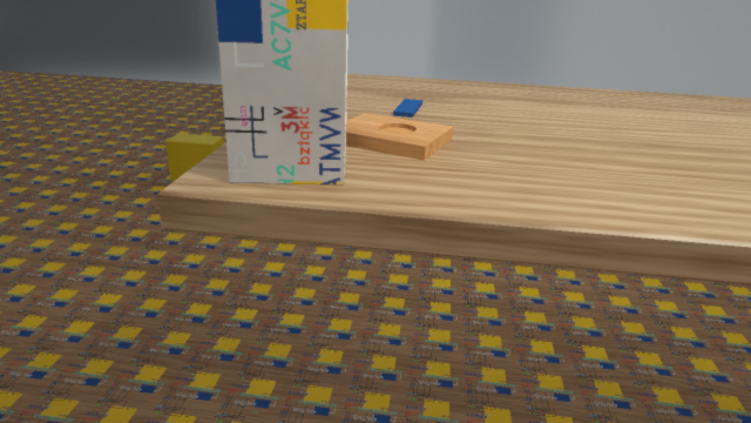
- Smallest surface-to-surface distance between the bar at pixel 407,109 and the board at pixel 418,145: 2.1 inches
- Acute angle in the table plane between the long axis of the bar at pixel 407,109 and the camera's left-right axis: 76°
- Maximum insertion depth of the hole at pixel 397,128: 0.2 inches
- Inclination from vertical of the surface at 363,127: 90°
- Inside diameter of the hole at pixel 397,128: 1.4 inches
